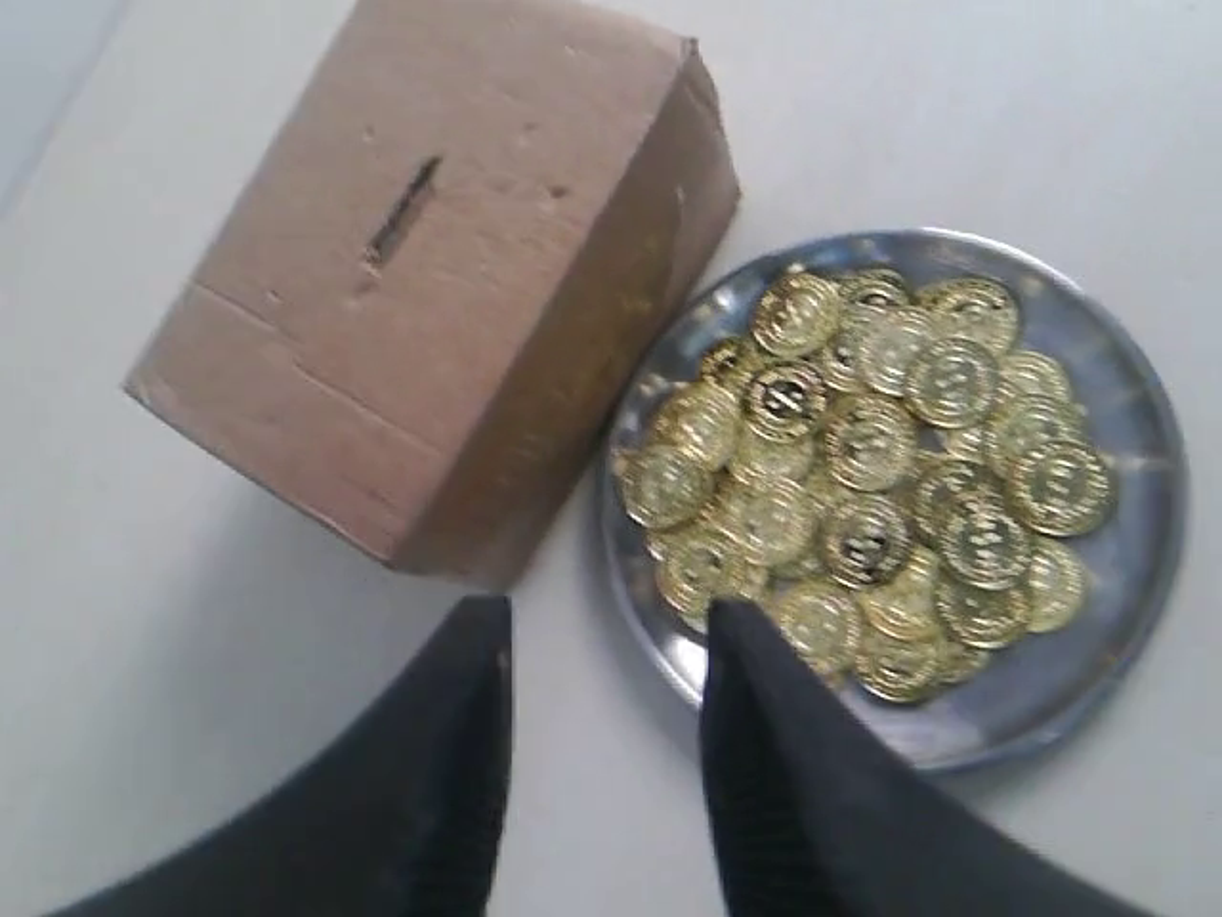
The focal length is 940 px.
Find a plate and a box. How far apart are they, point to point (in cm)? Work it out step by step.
Plate: at (1127, 574), depth ≈ 32.1 cm
Box: at (440, 270), depth ≈ 30.9 cm
Difference in the image plane ≈ 25.2 cm
Depth difference = 32.1 − 30.9 = 1.2 cm
Distance = √(difference in the image plane² + depth difference²) = √(25.2² + 1.2²) = 25.2 cm
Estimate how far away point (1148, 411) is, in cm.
32.6
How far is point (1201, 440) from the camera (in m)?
0.327
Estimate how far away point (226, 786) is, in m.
0.402
